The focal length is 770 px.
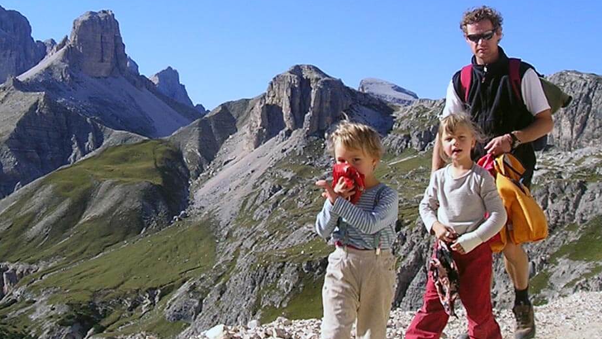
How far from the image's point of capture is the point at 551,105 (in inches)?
433

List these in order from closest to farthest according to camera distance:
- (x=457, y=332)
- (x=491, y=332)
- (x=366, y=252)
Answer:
(x=366, y=252)
(x=491, y=332)
(x=457, y=332)

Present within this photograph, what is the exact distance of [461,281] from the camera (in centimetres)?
978

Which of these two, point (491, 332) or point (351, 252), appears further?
point (491, 332)

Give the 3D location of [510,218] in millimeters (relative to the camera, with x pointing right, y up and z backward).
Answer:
(2688, -647, -10359)

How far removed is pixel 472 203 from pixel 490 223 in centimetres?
35

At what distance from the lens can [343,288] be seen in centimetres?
832

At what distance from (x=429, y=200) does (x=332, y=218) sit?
7.08ft

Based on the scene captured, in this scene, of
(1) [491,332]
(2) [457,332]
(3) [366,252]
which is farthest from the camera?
(2) [457,332]

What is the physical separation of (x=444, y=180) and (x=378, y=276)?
2.07 m

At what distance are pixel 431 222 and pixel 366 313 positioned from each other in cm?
192

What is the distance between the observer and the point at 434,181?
998 cm

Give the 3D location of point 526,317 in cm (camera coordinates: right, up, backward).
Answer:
(344, -228, -1232)

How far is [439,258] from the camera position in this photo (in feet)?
31.6

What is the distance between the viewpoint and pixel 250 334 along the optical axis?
13.7m

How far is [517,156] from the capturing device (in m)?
10.9

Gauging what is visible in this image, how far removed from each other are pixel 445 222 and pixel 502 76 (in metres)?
2.30

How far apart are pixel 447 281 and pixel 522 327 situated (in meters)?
3.37

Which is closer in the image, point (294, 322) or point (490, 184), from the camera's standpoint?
point (490, 184)

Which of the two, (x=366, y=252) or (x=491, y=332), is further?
(x=491, y=332)

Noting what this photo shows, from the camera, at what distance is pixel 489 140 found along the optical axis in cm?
1062

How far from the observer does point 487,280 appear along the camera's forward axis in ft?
32.1

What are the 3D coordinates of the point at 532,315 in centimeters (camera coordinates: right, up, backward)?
(356, -226, -1238)
